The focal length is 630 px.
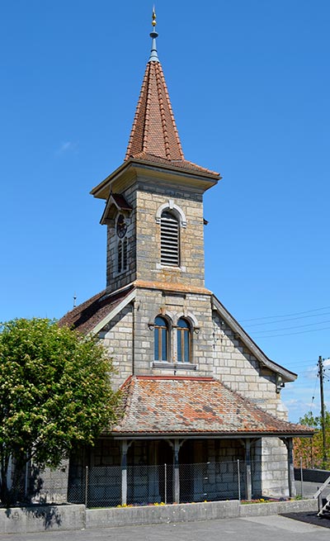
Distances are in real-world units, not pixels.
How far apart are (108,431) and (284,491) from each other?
377 inches

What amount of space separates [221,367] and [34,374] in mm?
10129

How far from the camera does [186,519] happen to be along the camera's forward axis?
1967cm

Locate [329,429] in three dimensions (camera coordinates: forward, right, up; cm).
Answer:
(4678, 1219, -1179)

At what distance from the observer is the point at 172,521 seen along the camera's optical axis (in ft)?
63.8

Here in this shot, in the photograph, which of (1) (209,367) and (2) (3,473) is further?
(1) (209,367)

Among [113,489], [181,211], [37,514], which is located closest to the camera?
[37,514]

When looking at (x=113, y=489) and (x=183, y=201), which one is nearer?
(x=113, y=489)

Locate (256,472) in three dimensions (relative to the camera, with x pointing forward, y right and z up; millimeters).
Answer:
(25062, 3617, -8019)

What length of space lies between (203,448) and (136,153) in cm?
1262

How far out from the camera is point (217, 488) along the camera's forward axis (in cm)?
2408

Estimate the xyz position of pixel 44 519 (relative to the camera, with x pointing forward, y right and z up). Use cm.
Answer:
(1781, -338, -700)

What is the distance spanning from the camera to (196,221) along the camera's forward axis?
89.8 ft

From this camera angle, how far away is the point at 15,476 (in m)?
19.9

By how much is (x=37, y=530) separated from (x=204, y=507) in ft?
17.7

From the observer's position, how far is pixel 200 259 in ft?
88.8

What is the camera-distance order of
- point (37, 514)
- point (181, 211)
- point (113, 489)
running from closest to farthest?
point (37, 514) → point (113, 489) → point (181, 211)

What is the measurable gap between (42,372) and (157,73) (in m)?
17.2

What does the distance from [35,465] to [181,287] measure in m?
8.86

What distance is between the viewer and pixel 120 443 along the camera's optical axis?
21.7 meters

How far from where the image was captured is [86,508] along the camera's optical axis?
61.3 feet

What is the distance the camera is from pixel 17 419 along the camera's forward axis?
1736 cm

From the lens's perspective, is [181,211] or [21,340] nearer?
[21,340]
